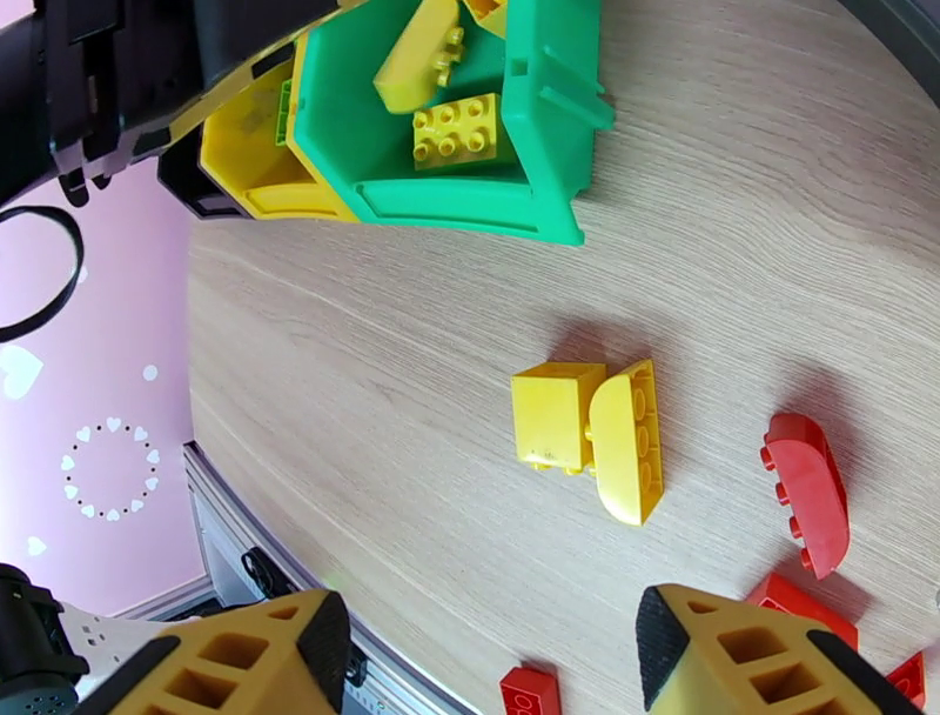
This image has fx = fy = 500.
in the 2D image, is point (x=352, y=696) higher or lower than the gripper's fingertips Lower.
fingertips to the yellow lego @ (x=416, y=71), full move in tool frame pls Left 0.033 meters, up 0.116 meters, forward 0.165 meters.
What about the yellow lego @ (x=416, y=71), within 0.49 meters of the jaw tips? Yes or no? Yes.
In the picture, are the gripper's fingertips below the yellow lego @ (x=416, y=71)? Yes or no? Yes.
